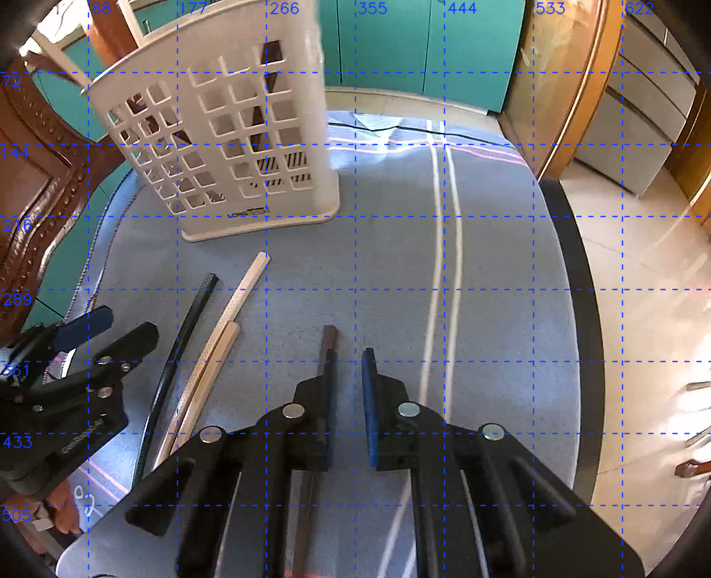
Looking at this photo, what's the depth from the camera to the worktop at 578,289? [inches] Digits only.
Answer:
25.2
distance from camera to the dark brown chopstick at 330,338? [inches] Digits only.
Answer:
6.0
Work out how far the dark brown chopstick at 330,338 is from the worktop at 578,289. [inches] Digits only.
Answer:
34.4
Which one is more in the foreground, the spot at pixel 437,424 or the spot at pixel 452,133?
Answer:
spot at pixel 437,424
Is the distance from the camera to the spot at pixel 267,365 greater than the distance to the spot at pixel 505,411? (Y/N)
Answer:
Y
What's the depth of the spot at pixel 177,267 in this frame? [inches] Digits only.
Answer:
7.3
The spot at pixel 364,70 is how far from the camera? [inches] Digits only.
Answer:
41.1
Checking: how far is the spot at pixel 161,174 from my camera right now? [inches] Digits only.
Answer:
5.4
